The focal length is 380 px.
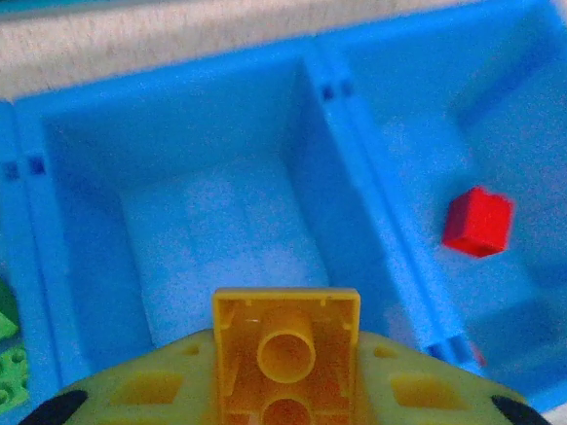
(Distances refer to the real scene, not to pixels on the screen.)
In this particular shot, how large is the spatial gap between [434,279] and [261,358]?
0.118 m

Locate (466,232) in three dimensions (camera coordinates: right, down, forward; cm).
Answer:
(12.8, 1.4, 26.4)

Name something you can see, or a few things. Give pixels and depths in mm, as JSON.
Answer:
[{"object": "yellow brick", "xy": [284, 357], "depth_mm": 82}]

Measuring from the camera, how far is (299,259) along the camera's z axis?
10.83 inches

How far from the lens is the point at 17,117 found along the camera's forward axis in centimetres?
17.3

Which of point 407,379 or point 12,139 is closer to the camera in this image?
point 407,379

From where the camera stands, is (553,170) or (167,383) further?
(553,170)

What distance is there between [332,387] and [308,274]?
18.8 cm

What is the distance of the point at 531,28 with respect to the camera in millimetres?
243

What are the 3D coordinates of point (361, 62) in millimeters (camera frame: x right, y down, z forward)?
(46, -88, 223)

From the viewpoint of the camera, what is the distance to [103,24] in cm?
33.1

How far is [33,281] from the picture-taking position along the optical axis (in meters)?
0.152

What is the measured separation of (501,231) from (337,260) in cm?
12.3

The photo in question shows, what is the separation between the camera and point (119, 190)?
10.45 inches

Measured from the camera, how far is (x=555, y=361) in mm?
253

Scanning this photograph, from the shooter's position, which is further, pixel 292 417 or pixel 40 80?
pixel 40 80

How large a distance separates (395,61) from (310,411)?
218mm

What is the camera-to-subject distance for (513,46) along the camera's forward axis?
0.839 feet
